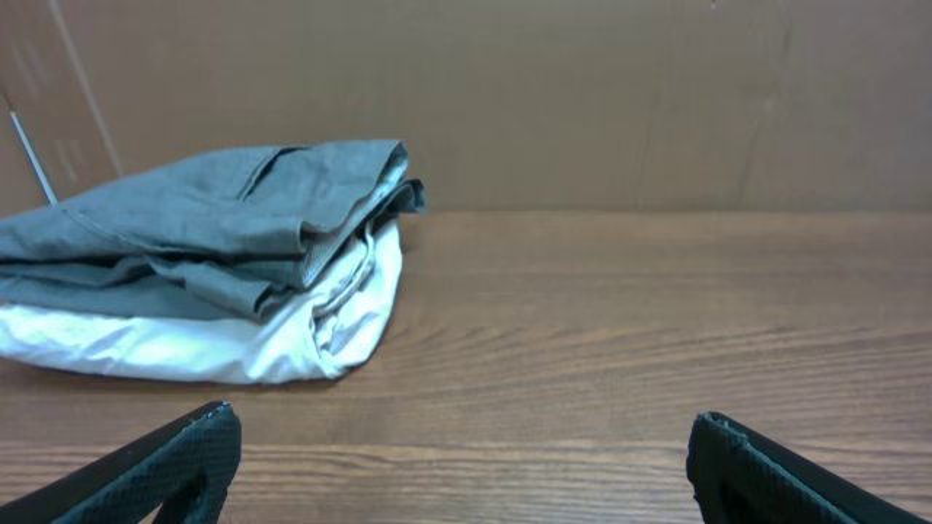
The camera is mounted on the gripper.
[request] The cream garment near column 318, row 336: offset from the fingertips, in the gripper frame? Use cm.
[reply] 11.0 cm to the left, 13.0 cm down and 21.7 cm forward
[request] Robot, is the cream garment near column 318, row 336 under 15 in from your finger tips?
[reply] Yes
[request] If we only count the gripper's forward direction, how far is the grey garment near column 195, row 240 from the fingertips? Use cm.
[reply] Roughly 20.9 cm
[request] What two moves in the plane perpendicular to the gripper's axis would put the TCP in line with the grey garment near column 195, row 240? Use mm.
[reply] 176 mm to the left and 49 mm down
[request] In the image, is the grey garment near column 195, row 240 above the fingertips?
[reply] Yes
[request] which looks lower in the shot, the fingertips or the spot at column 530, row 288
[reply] The fingertips
